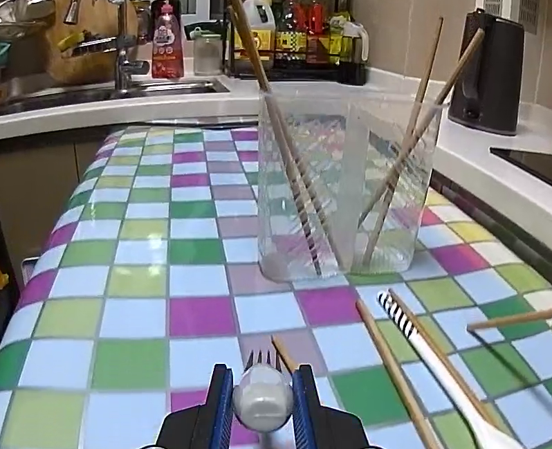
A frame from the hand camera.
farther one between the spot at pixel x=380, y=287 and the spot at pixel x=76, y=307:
The spot at pixel x=380, y=287.
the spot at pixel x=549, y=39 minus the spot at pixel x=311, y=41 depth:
-0.350 m.
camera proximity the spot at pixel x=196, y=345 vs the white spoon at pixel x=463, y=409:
The white spoon at pixel x=463, y=409.
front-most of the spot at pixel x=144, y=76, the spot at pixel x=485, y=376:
The spot at pixel x=485, y=376.
